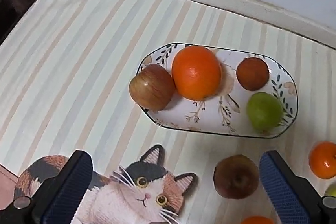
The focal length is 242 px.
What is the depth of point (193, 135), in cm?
37.5
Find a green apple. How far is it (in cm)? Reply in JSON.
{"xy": [264, 111], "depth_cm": 33.9}
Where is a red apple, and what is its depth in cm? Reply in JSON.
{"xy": [151, 87], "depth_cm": 32.8}
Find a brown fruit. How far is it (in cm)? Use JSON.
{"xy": [252, 74], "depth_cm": 37.1}
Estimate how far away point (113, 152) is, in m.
0.357
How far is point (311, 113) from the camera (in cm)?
39.9
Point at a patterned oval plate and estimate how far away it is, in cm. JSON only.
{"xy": [289, 90], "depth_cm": 39.4}
